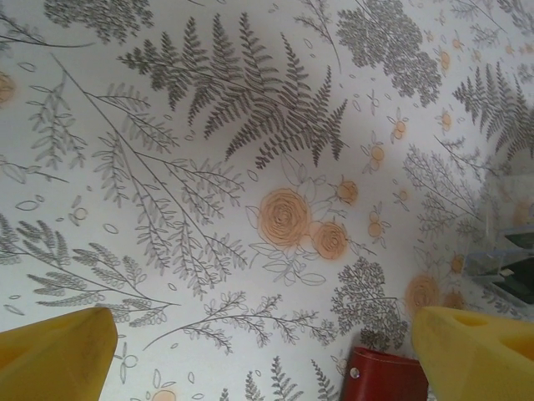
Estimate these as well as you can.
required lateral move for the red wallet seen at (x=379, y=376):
right
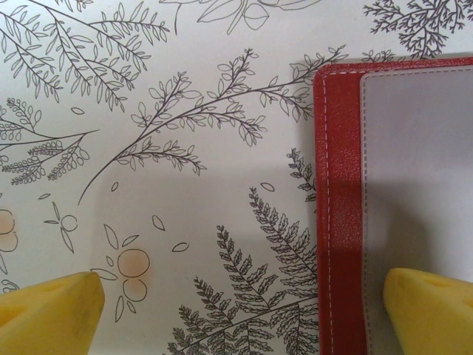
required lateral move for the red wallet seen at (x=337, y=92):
right
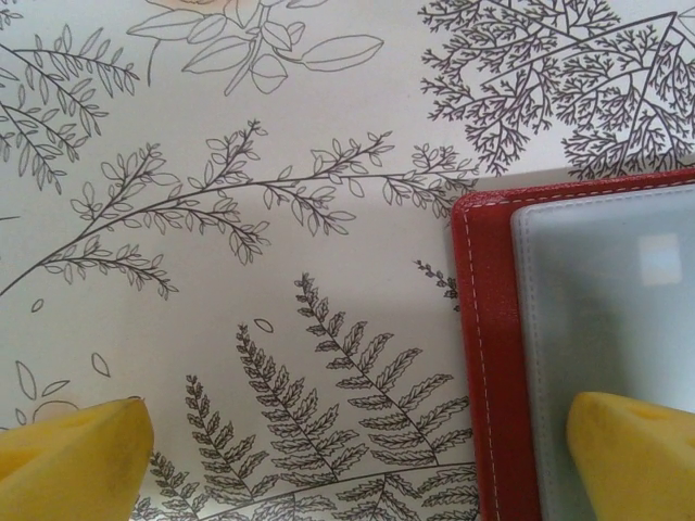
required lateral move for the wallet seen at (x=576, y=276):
right
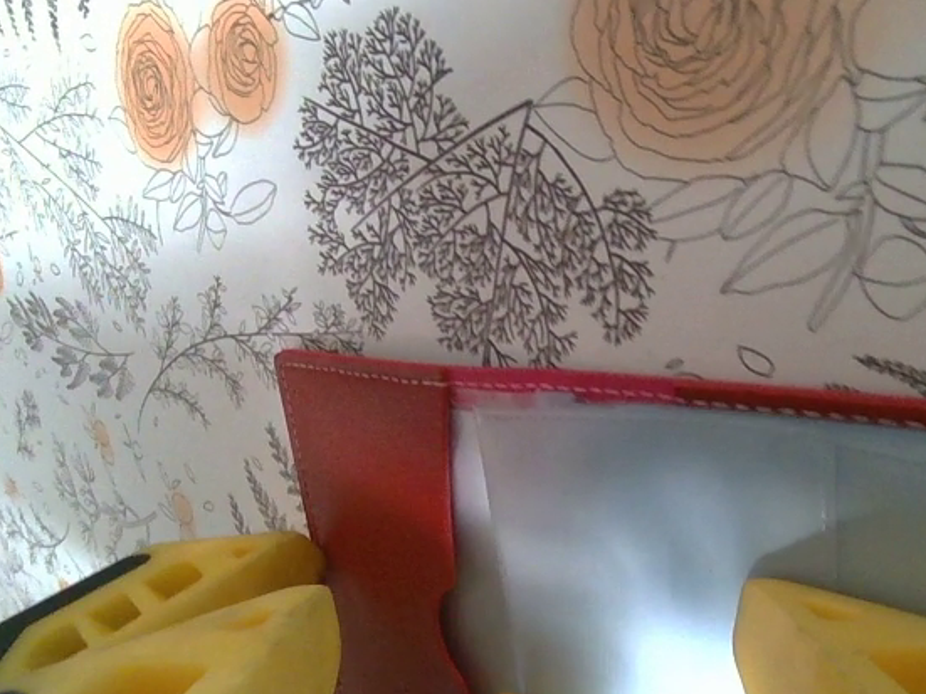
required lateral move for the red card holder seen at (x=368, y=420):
left
